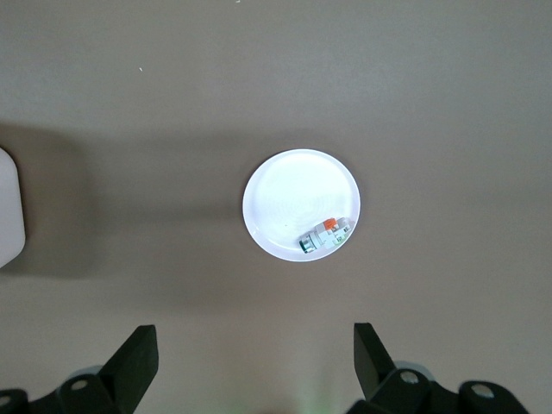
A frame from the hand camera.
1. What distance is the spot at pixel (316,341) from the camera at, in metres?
0.621
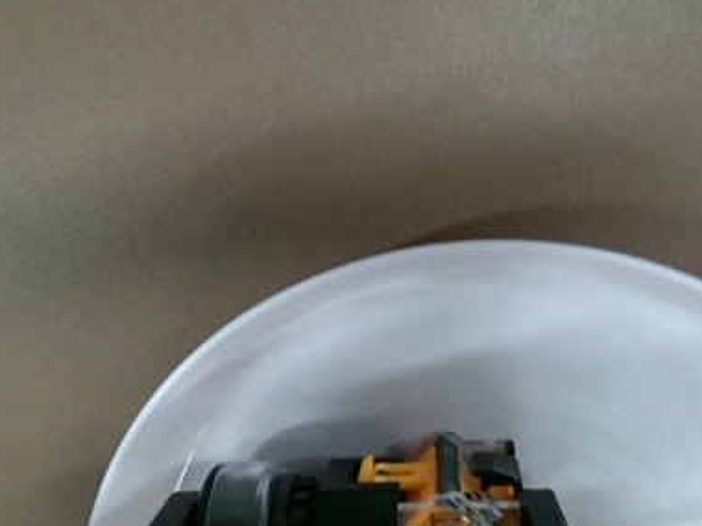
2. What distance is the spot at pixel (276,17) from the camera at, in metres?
0.150
